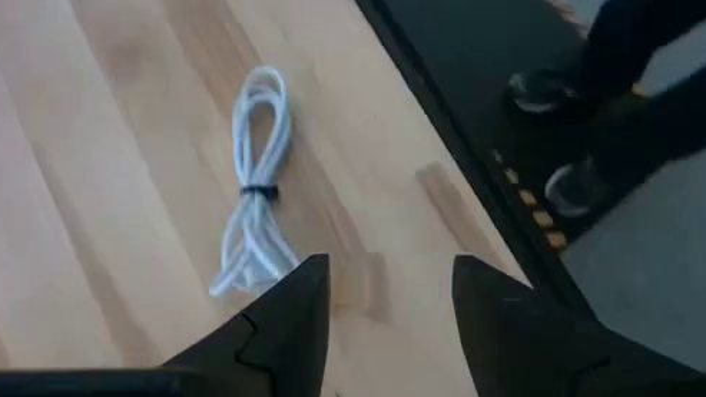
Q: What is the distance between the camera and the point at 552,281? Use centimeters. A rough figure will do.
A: Somewhere near 23 centimeters.
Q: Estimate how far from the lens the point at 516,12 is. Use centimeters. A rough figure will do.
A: Somewhere near 113 centimeters.
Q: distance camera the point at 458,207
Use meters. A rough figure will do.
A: About 0.24 meters.
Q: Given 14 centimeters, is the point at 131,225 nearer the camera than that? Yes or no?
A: No.
